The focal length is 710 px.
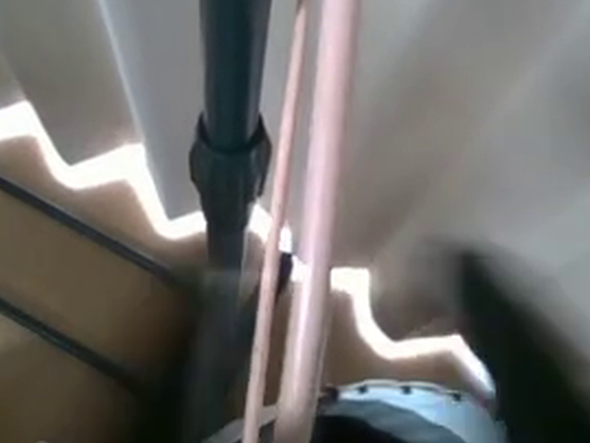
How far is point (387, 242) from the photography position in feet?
2.933

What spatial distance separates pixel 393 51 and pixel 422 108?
2.47 inches

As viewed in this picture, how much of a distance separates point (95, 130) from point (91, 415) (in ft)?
1.309

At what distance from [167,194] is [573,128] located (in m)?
0.595

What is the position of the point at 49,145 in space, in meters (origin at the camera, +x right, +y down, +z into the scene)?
(-0.367, -0.110, 1.075)

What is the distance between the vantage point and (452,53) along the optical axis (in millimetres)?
519

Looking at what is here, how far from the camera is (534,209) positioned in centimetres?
63.6

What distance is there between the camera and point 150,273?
3.450ft

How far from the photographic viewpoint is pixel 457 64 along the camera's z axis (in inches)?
20.67

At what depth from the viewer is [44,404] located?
38.84 inches

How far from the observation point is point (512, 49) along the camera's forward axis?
47.8cm

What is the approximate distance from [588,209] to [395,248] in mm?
330

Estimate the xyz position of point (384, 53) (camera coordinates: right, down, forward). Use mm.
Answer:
(70, -129, 572)

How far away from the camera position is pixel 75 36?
77.8 centimetres

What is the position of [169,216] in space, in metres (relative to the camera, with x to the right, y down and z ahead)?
(-0.182, -0.005, 1.041)

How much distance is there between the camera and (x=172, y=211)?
1.021 meters

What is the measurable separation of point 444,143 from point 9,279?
688 mm

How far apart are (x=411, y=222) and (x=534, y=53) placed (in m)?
0.361
